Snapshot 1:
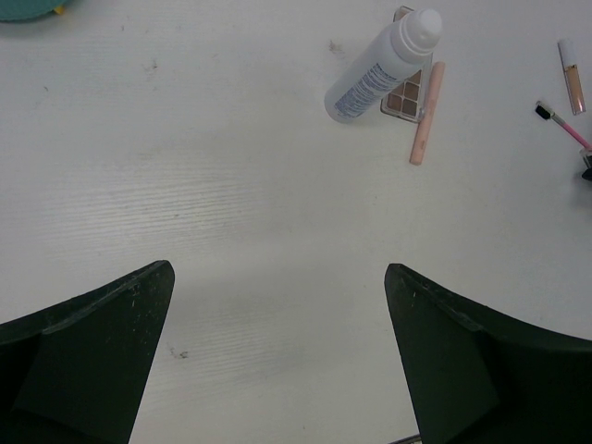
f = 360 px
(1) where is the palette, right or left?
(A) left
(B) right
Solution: (B)
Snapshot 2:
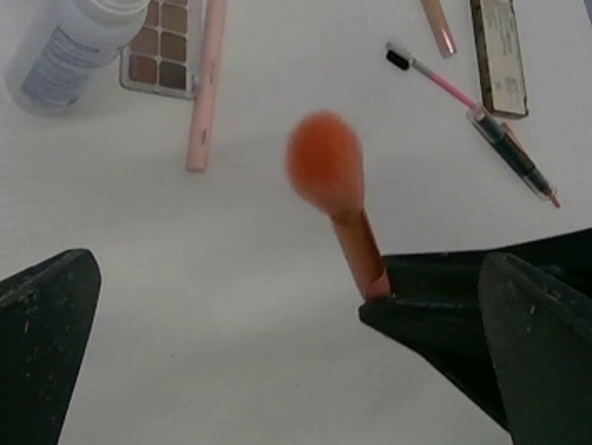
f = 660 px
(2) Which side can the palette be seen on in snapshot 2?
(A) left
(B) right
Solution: (A)
